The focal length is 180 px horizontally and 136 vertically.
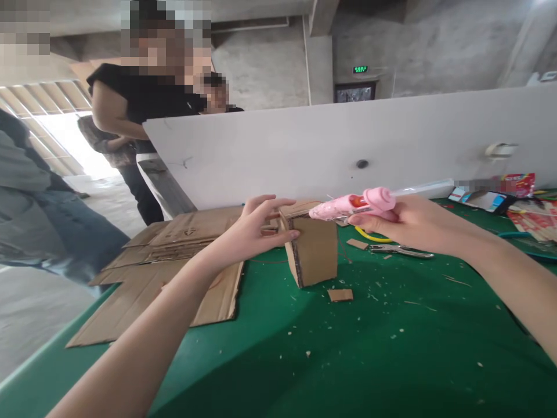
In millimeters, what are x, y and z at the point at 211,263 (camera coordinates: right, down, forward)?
(-76, 85, 227)

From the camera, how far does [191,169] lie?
0.558 m

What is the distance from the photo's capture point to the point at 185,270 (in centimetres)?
23.0

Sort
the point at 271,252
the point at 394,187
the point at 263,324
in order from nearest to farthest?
1. the point at 263,324
2. the point at 271,252
3. the point at 394,187

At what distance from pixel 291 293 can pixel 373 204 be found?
277 millimetres

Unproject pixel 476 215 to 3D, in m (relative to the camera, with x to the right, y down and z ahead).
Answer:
(0.585, 0.025, 0.458)

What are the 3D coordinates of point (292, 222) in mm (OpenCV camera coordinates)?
(21, 27, 265)

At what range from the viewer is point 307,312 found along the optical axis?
29.2 cm

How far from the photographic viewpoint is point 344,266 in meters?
0.370

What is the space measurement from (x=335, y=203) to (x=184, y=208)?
592 millimetres

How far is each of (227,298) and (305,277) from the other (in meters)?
0.149

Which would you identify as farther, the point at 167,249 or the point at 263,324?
the point at 167,249

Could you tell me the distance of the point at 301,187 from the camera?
1.783ft

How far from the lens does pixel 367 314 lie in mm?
267

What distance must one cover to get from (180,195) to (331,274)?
548mm

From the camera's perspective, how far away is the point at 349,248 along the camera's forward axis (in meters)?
0.422

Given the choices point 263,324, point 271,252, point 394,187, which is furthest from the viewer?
point 394,187

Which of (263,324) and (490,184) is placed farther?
(490,184)

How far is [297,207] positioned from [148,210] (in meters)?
2.030

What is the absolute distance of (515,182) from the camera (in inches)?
18.56

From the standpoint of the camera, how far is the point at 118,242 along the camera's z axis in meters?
0.748

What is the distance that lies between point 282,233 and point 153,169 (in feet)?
1.746

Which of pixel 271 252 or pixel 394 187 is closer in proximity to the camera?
pixel 271 252
